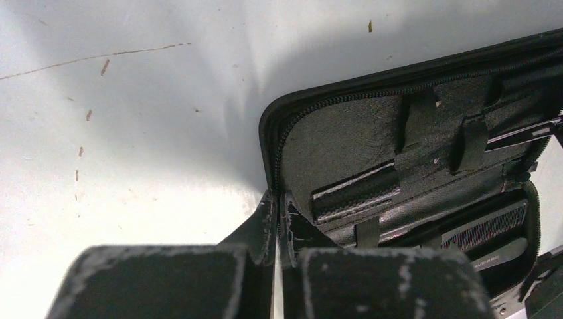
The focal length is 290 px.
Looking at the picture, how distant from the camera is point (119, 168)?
4.68 inches

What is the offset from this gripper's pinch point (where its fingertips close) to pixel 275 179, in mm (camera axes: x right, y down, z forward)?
(-2, -9, -7)

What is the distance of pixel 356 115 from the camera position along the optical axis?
14.5 centimetres

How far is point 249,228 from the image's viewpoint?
0.092 metres

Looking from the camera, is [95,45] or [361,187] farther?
[361,187]

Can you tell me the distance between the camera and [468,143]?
17.8cm

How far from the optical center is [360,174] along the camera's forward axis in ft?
0.542

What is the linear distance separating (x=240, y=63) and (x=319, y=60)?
0.036 meters

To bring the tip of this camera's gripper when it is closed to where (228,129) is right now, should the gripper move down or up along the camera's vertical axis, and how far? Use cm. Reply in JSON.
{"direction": "up", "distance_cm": 3.3}

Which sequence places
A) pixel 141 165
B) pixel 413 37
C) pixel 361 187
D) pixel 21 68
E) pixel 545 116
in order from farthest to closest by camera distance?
1. pixel 545 116
2. pixel 361 187
3. pixel 413 37
4. pixel 141 165
5. pixel 21 68

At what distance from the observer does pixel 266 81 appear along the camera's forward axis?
12.5 centimetres

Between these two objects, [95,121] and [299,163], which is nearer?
[95,121]

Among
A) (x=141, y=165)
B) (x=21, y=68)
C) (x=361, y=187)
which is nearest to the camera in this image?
(x=21, y=68)

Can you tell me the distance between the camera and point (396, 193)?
179 millimetres

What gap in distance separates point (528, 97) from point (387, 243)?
132 mm

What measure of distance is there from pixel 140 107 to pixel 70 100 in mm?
23

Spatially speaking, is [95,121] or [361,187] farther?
[361,187]

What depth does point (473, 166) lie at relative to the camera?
192mm

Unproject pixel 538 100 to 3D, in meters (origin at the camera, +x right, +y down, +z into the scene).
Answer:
(0.167, -0.039, 0.186)

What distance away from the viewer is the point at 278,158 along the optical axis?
0.138m

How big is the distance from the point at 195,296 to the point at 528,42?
0.218 metres

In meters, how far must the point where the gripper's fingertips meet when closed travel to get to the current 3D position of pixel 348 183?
0.042

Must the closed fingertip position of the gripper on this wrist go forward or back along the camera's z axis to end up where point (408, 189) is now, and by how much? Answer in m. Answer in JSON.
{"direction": "forward", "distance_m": 0.037}

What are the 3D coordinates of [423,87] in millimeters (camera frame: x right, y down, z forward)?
(73, -38, 148)

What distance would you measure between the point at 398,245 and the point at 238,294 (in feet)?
0.647

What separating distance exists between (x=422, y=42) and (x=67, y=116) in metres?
0.162

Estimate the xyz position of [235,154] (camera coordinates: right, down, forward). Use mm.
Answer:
(-23, -3, 136)
